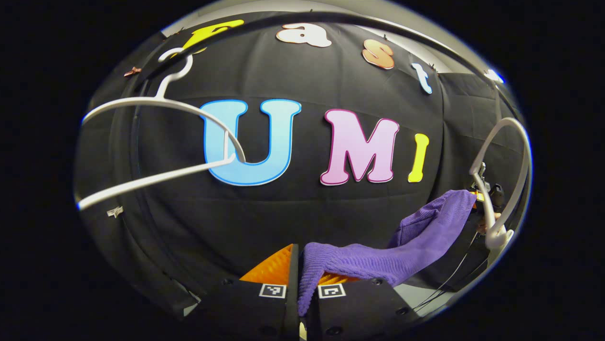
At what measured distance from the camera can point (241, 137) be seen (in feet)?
1.384

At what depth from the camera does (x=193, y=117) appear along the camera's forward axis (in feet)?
1.211

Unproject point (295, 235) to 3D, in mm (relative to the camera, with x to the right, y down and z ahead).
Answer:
(-26, 282, 536)

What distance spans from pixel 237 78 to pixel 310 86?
0.249m

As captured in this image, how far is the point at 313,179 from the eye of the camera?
19.72 inches

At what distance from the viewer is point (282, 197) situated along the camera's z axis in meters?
0.487

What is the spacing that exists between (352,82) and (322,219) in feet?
1.996

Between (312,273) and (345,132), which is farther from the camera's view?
(345,132)

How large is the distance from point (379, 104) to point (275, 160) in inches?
19.08

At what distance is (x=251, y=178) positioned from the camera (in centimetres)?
44.1

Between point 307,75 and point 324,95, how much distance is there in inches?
4.03

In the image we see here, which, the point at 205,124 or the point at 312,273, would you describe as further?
the point at 205,124

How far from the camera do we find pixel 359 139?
0.514 metres

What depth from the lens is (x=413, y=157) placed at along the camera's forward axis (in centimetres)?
61.2

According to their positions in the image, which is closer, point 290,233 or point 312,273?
point 312,273

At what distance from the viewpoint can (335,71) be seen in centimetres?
45.3

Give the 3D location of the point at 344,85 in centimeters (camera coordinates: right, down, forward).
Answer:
(15.3, -35.8, 47.0)
